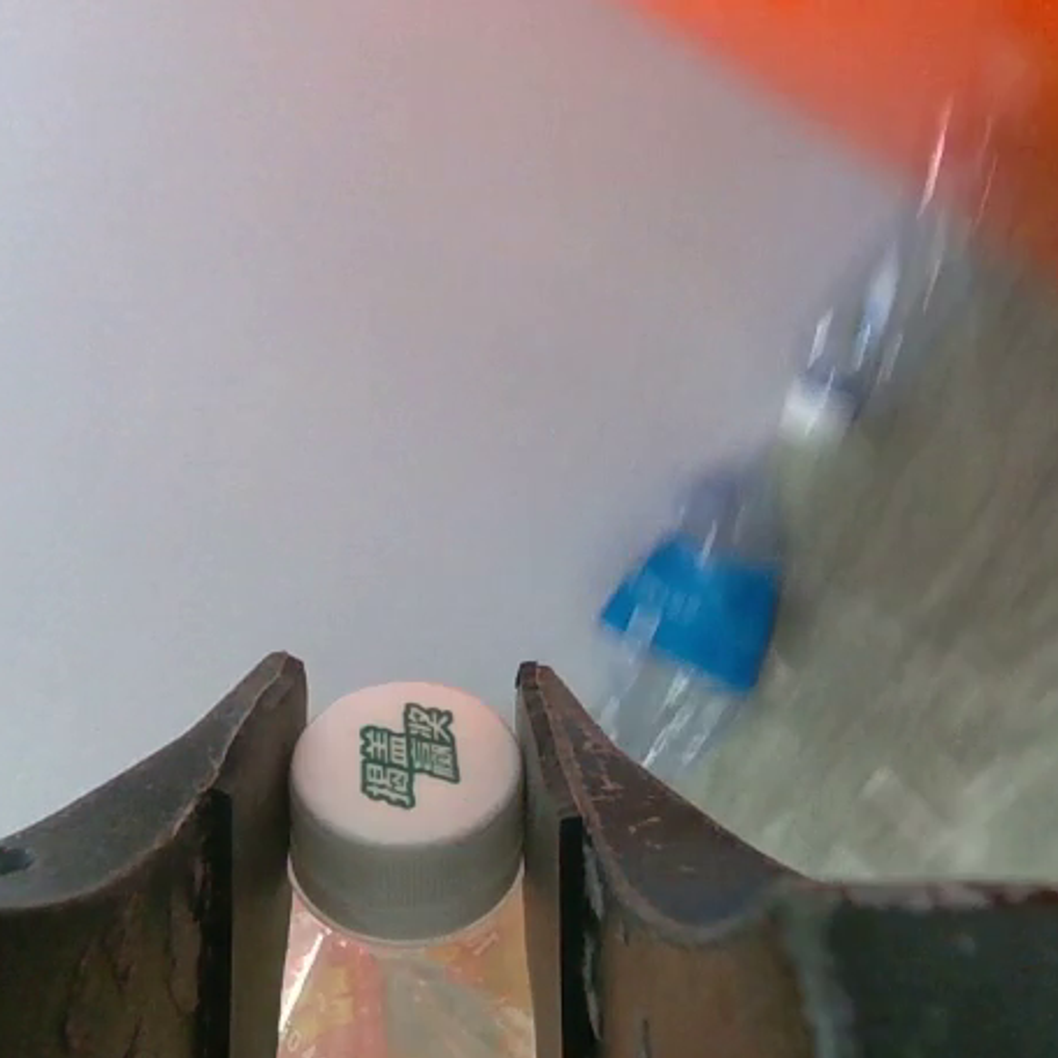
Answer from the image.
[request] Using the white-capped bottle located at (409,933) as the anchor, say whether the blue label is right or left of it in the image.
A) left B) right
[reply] B)
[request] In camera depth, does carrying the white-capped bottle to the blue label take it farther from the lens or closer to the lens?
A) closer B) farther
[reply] B)
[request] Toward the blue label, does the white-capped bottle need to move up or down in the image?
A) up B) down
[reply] A)
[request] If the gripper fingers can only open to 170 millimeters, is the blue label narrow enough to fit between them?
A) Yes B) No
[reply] A)
